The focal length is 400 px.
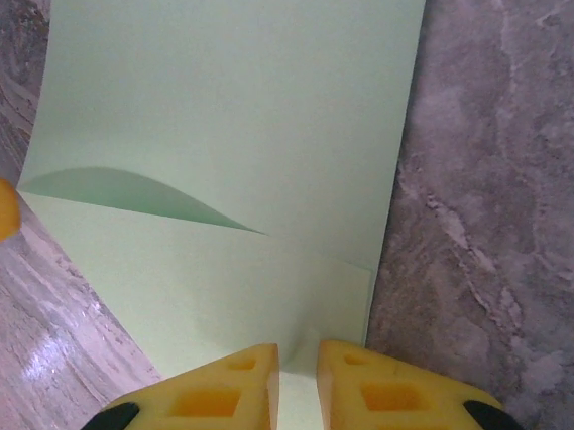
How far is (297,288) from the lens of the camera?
0.09 metres

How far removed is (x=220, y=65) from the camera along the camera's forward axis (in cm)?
8.8

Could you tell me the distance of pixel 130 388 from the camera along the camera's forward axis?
0.14m

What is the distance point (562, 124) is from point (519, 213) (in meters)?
0.02

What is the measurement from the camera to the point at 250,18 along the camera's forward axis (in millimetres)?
82

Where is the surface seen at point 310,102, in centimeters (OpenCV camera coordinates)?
(0.5, -2.3, 8.0)

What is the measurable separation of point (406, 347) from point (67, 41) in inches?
4.62

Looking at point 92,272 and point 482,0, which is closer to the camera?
point 482,0

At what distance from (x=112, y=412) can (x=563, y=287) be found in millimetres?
78

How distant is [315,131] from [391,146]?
1.6 cm

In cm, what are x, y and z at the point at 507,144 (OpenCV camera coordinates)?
(3.8, -1.2, 6.6)

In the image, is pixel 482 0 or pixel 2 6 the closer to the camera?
pixel 482 0

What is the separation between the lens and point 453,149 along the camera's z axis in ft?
0.23

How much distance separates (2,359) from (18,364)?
12 mm

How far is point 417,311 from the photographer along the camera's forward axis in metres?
0.08

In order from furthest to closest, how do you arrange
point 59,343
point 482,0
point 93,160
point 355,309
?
point 59,343, point 93,160, point 355,309, point 482,0

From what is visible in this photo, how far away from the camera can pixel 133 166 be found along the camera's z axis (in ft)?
0.35

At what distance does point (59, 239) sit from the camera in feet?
0.43

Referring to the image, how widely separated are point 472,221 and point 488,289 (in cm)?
1.4

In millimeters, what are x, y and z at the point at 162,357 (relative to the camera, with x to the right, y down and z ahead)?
(-38, 43, 120)

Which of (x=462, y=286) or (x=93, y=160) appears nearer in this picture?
(x=462, y=286)

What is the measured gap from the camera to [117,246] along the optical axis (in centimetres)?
11.7

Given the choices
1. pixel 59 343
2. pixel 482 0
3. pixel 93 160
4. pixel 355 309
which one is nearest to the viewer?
pixel 482 0
